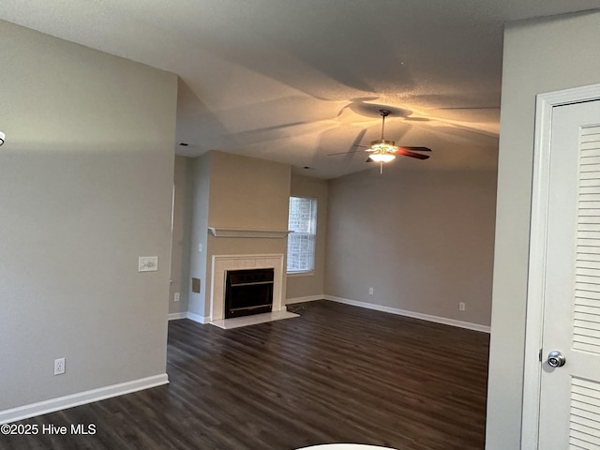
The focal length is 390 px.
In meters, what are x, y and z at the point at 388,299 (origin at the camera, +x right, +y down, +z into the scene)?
(1.66, 1.40, 7.38)

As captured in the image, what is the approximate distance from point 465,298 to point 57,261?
5.76 m

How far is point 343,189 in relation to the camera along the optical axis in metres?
8.23

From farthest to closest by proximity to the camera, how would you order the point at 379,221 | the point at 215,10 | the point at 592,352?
1. the point at 379,221
2. the point at 215,10
3. the point at 592,352

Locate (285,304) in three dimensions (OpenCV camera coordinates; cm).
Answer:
(-28, 150, 746)

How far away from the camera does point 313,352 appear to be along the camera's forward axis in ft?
15.6

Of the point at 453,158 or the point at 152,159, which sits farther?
the point at 453,158

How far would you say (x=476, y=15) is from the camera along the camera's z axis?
88.4 inches

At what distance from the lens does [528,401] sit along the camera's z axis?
2072mm

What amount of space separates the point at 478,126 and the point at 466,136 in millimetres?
700

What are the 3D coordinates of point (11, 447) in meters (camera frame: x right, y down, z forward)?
(-1.82, 1.41, 2.48)

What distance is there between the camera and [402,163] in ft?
22.9

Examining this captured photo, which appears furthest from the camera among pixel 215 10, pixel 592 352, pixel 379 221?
pixel 379 221

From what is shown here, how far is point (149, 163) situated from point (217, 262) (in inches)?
110

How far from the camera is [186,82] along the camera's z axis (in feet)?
12.3

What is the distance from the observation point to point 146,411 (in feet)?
9.99

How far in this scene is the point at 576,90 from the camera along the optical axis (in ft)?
6.51

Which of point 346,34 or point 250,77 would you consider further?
point 250,77

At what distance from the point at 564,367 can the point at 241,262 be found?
5.00 m

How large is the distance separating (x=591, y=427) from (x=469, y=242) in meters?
4.76

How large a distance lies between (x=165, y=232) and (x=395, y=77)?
8.01 ft

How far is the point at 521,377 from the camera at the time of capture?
212cm

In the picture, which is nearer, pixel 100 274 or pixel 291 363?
pixel 100 274
